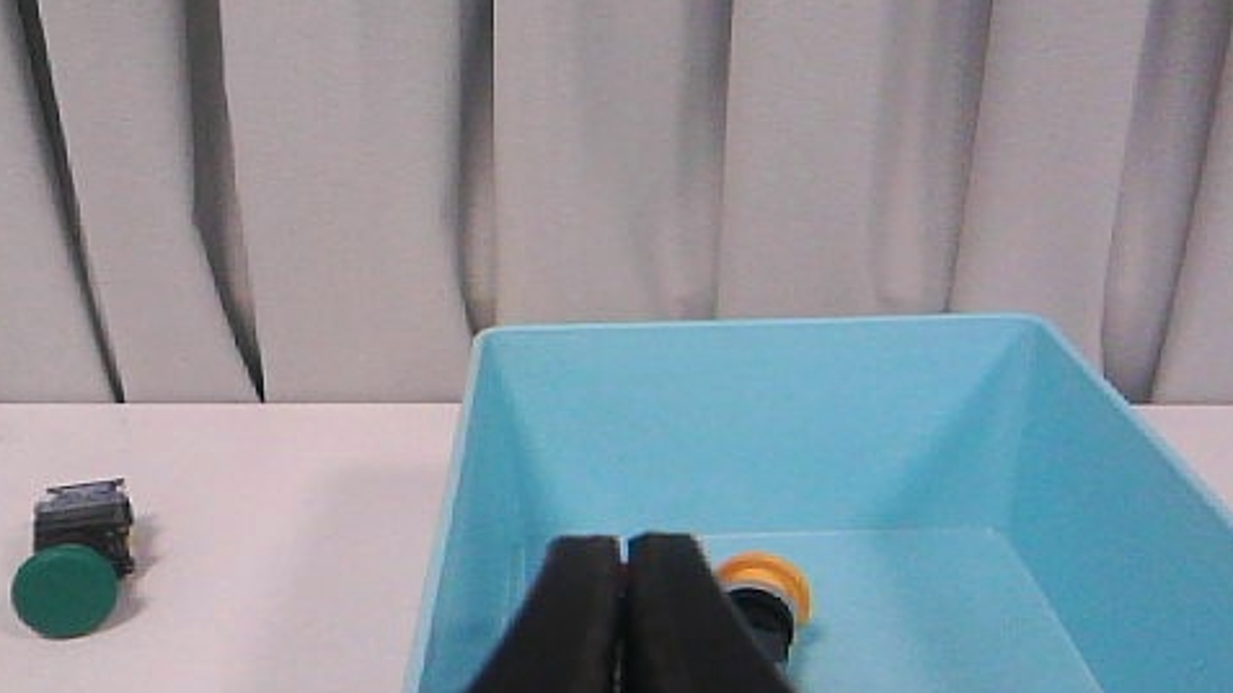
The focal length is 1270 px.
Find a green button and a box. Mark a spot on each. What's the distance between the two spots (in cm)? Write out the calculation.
Green button: pixel (68, 583), depth ≈ 49.5 cm
Box: pixel (1061, 658), depth ≈ 47.8 cm
Difference in the image plane ≈ 37.8 cm
Depth difference = 49.5 - 47.8 = 1.7 cm
Straight-line distance = √(difference in the image plane² + depth difference²) = √(37.8² + 1.7²) = 37.8 cm
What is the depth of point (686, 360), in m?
0.535
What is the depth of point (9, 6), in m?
0.614
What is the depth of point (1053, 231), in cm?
63.5
